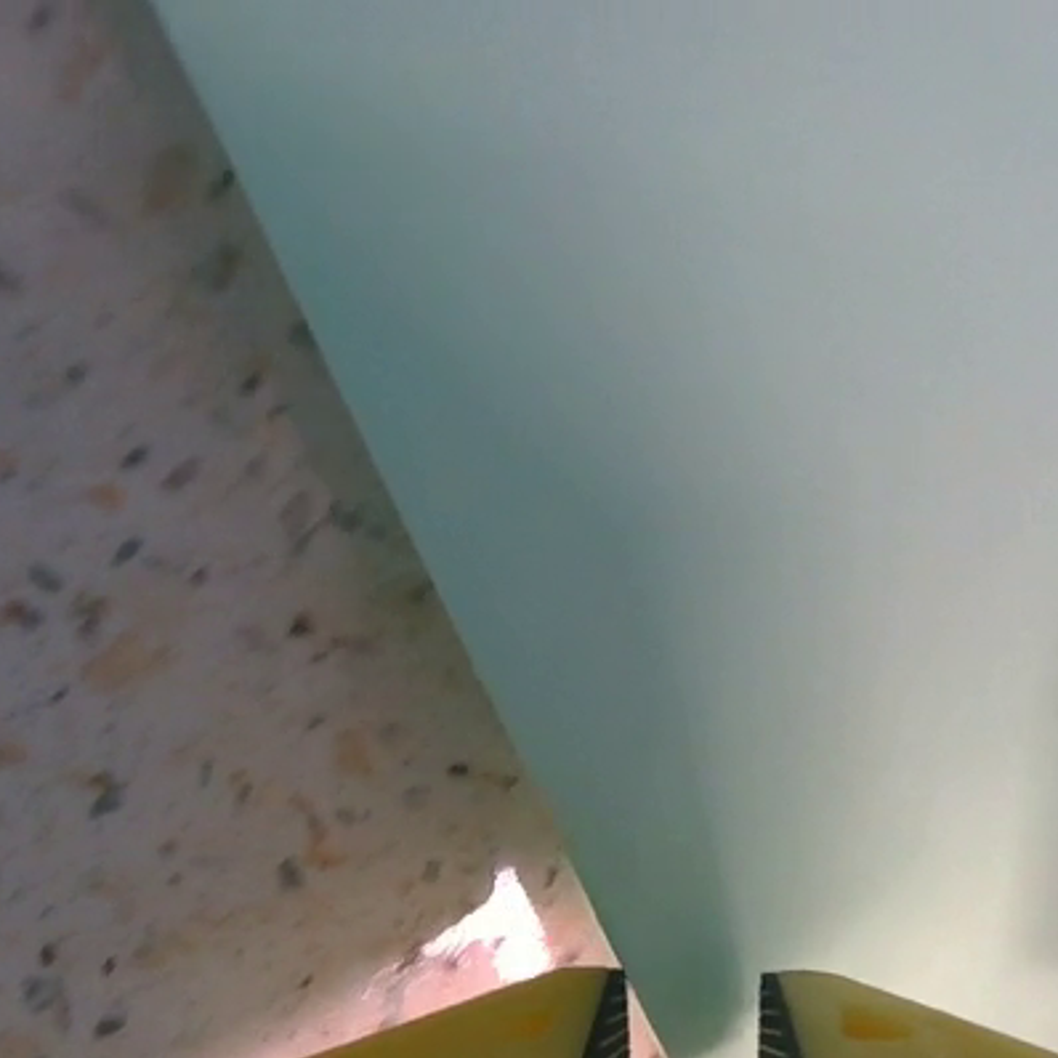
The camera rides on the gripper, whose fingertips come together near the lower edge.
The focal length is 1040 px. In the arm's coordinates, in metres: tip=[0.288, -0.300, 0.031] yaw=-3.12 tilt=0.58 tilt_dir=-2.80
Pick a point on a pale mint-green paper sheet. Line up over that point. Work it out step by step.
Pale mint-green paper sheet: pixel (724, 312)
Going straight down, the gripper lands at: (596, 913)
Offset right in the image ≈ 0.015 m
Offset up in the image ≈ 0.061 m
Image right, in the arm's axes = (cos(yaw), sin(yaw)) = (cos(-3.12), sin(-3.12)) = (-1.000, -0.022)
Image up, in the arm's axes = (-sin(yaw), cos(yaw)) = (0.022, -1.000)
Move = offset right × image right + offset up × image up = 0.015 × (-1.000, -0.022) + 0.061 × (0.022, -1.000) = (-0.014, -0.061) m
Target = tip + move = (0.288, -0.300) + (-0.014, -0.061) = (0.274, -0.361) m
Distance to move = √((-0.014)² + (-0.061)²) = 0.063 m
Already lined up (within 0.02 m)? 0.063 ≥ 0.02, so no
